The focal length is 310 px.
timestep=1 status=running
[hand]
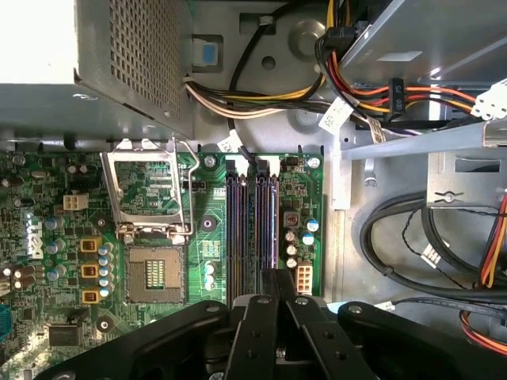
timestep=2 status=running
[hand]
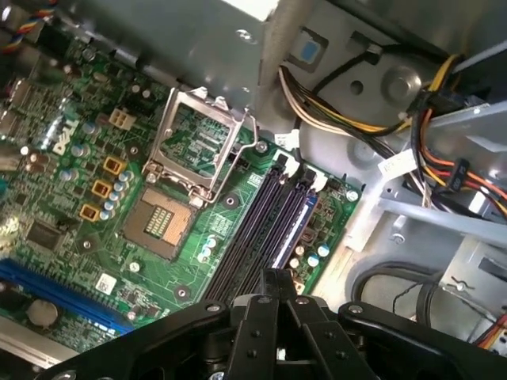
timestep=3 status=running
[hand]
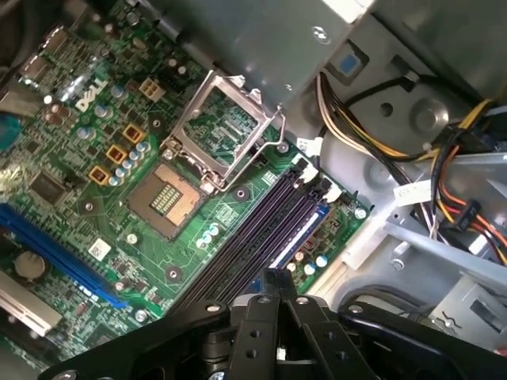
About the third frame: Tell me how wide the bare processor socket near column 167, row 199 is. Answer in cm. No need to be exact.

4 cm

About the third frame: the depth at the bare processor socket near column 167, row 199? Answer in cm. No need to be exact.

22 cm

